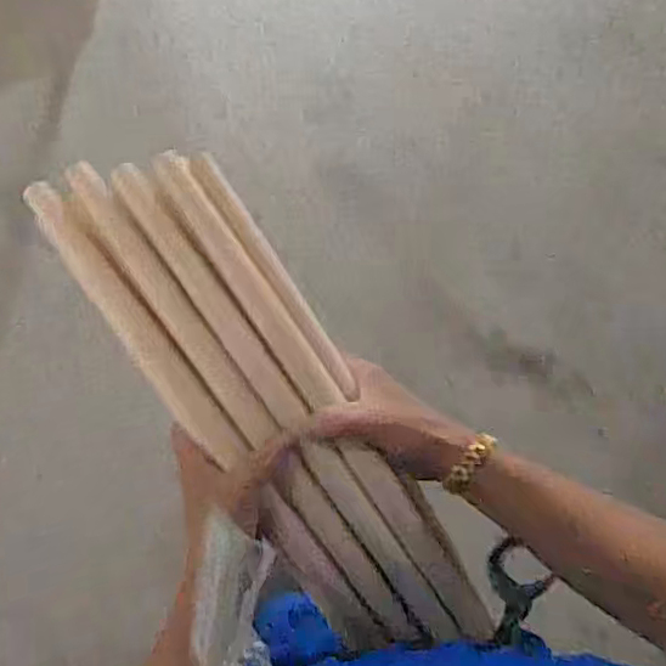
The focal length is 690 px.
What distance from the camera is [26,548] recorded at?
1561 millimetres

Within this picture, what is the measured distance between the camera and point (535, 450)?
1.542 metres

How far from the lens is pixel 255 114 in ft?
5.876

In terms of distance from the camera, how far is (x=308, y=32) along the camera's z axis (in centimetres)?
181.2

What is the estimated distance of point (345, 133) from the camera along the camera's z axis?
1758 millimetres

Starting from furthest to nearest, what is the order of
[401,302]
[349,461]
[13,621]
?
[401,302]
[13,621]
[349,461]

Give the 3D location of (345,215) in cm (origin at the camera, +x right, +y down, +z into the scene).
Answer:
(3.3, -30.5, 181.0)

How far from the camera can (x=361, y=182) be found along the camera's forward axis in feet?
5.839

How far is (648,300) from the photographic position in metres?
1.590

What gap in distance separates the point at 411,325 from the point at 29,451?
3.154 ft

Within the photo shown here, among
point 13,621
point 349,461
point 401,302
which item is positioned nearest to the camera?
point 349,461

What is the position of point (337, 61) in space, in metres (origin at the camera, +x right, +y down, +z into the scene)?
(0.011, -0.697, 1.784)

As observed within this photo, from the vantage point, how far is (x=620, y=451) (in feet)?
4.835

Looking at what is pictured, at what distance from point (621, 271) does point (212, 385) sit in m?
1.375

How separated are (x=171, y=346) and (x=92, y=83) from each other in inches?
60.16

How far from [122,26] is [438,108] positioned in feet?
2.863

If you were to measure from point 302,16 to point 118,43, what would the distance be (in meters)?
0.491

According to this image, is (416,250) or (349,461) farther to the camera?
(416,250)

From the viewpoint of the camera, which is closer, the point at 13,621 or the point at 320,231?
the point at 13,621

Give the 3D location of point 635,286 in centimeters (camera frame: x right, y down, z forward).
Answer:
(70.8, -11.0, 162.8)

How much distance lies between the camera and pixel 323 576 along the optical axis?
517 mm

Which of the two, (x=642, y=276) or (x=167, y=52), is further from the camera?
(x=167, y=52)

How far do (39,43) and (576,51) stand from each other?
53.97 inches
